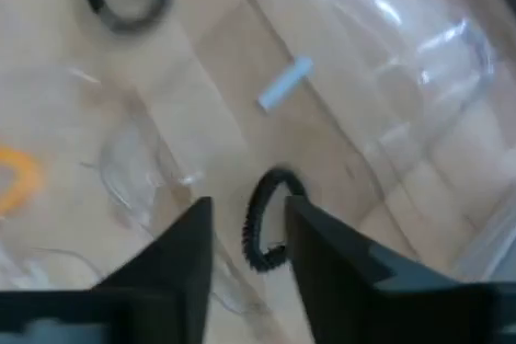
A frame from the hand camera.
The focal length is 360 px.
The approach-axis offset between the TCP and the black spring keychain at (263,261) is 8 centimeters.
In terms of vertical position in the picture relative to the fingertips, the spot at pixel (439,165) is further up.
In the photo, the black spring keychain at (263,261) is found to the right of the gripper.
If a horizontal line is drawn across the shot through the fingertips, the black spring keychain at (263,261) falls below it.
